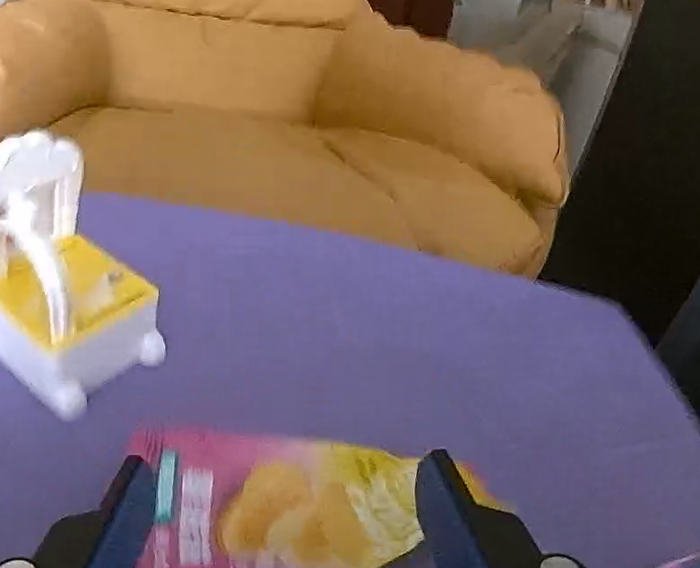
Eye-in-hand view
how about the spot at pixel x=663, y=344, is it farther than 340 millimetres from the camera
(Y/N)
Y
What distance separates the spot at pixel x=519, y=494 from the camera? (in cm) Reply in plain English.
In this image, the depth of the spot at pixel x=519, y=494 is roughly 21.5 centimetres.
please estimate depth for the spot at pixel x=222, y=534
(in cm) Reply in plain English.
The spot at pixel x=222, y=534 sits 14.1 centimetres from the camera.
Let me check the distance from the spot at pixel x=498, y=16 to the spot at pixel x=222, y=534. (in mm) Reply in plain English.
Going straight from the spot at pixel x=498, y=16 to the spot at pixel x=222, y=534 covers 4427 millimetres.
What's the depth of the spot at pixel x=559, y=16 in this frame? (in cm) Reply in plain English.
The distance between the lens and the spot at pixel x=559, y=16 is 265.3 centimetres.
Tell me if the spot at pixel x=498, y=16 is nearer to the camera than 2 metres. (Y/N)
N
